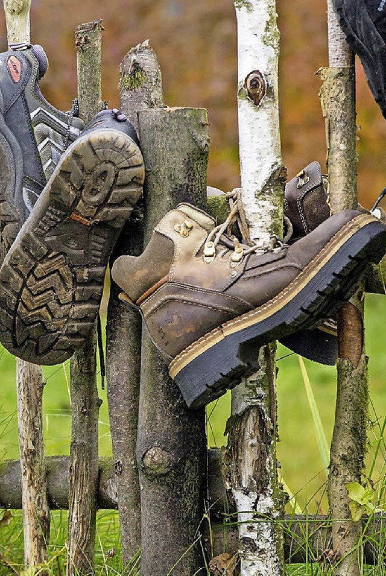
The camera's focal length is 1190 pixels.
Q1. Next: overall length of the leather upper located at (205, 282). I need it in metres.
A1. In the real world, the longest dimension of the leather upper located at (205, 282) is about 0.258 metres.

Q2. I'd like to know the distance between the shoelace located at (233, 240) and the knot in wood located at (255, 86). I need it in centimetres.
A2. The distance from the shoelace located at (233, 240) to the knot in wood located at (255, 86) is 16.6 centimetres.

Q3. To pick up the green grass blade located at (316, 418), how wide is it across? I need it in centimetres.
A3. The green grass blade located at (316, 418) is approximately 0.8 centimetres in width.

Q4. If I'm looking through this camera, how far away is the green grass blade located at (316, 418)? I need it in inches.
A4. The range from the camera to the green grass blade located at (316, 418) is 57.7 inches.

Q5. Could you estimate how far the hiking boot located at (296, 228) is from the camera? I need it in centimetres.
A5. The estimated depth of the hiking boot located at (296, 228) from the camera is 138.3 centimetres.

